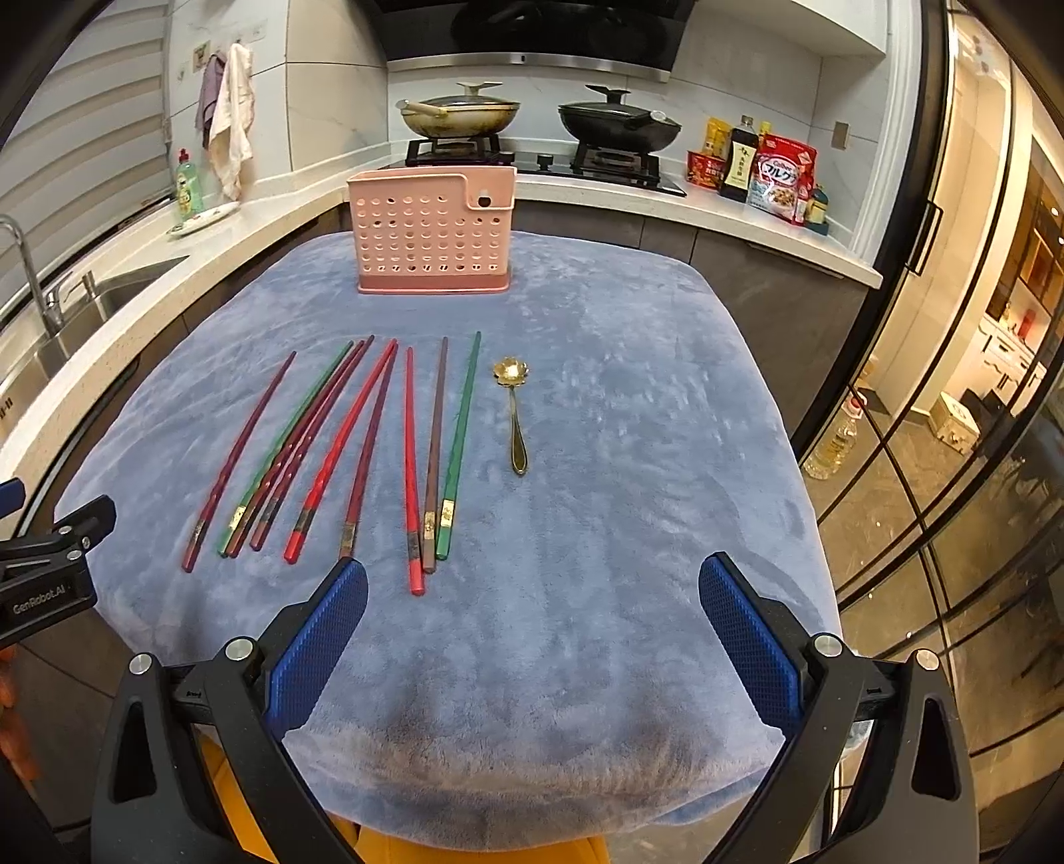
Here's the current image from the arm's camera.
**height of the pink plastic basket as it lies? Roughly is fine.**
141 millimeters

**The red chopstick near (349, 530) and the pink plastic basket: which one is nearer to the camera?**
the red chopstick

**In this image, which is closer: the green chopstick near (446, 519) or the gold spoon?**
the green chopstick

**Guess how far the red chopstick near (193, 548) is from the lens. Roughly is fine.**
204 millimeters

